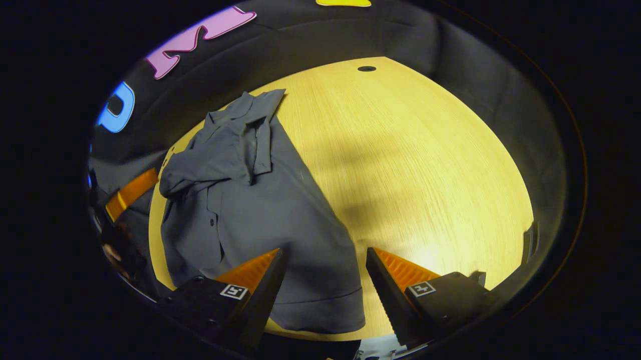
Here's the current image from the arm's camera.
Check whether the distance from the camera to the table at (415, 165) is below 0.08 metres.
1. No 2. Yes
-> 1
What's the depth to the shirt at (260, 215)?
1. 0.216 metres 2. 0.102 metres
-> 1
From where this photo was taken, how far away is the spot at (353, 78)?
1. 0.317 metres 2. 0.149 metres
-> 1
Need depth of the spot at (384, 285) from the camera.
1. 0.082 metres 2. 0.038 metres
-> 1
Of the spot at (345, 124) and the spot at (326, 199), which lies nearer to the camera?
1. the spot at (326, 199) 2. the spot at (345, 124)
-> 1
